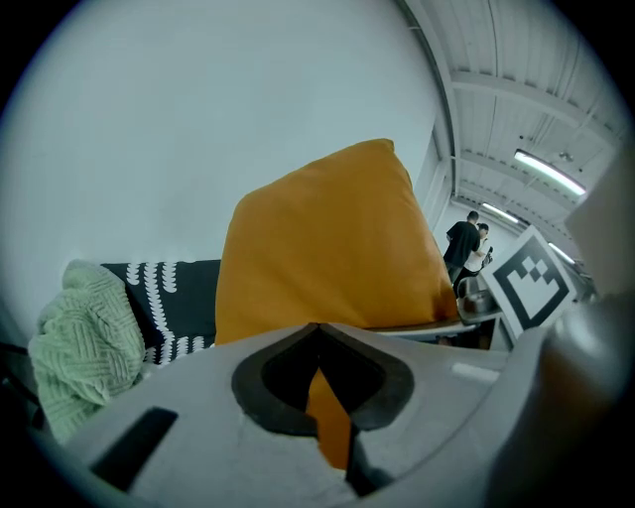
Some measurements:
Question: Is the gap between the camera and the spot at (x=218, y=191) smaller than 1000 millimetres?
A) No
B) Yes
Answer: B

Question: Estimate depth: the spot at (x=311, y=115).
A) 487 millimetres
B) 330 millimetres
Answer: A

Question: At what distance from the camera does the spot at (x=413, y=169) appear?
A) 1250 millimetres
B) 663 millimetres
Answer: A

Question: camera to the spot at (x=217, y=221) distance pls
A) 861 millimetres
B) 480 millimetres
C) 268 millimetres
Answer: B

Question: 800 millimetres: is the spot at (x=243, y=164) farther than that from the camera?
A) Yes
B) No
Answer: B

